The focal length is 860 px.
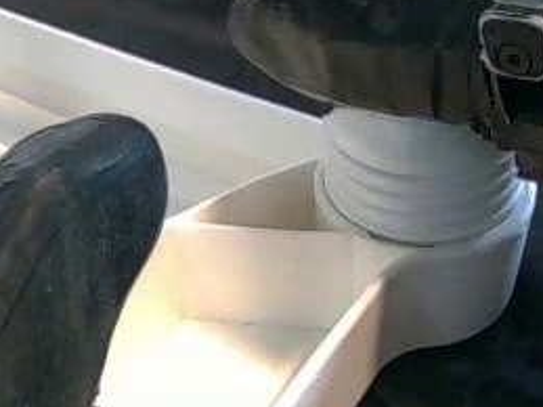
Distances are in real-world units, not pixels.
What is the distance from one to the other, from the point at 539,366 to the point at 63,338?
0.485 feet

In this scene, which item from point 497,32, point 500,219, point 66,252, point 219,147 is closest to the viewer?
point 66,252

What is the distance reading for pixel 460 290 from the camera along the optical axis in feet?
0.637

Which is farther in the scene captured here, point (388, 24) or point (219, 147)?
point (219, 147)

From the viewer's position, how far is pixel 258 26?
16.7 centimetres

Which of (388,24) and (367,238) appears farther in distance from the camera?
(367,238)

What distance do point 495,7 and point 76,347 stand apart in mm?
90

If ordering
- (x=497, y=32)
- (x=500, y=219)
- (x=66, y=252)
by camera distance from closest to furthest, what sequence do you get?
(x=66, y=252), (x=497, y=32), (x=500, y=219)

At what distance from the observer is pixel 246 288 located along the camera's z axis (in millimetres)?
196

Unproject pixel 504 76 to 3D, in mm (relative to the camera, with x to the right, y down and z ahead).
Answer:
(39, -21, 141)

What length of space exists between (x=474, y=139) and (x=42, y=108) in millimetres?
153

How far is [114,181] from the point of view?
8.8 cm

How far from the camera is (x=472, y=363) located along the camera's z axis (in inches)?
7.93

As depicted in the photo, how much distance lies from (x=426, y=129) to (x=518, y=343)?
0.065 m

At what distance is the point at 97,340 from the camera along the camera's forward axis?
85 mm

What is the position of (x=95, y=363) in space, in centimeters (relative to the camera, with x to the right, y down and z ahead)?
(-1.7, 1.5, 8.7)

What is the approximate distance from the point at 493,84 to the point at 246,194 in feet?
0.226

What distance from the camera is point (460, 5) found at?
0.144m

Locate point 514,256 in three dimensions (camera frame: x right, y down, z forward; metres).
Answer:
(0.057, 0.012, 0.200)

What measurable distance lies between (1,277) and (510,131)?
0.103 m

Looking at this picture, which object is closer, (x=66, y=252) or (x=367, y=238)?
(x=66, y=252)

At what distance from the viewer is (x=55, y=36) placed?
0.257 meters

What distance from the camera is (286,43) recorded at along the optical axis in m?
0.165
